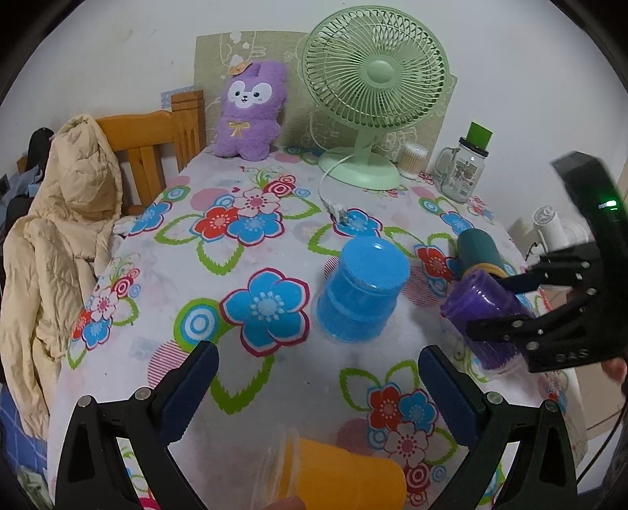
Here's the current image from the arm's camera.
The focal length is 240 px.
> Is `depth(the purple plush at [251, 110]) - depth(the blue cup at [359, 288])` positive or negative?
positive
> To keep a tool well away from the green lid at [479, 135], on which side of the green fan at [371, 90] should it wait, right or left in the image?
left
> If the true camera distance of the green fan at [371, 90] were mistakenly recorded as the distance of the blue cup at [359, 288], would the recorded value for the blue cup at [359, 288] be too high or too low?
too high
> As a diptych made by cutting this image in two, which panel omits the cotton swab box at [410, 158], right or left?
left
> Shifting my gaze from the blue cup at [359, 288] to the purple plush at [251, 110] in this shot, do my eyes move right or left?
left
> Turn this picture upside down. Is the purple plush at [251, 110] then on the right or left of the green fan at [371, 90]?
right
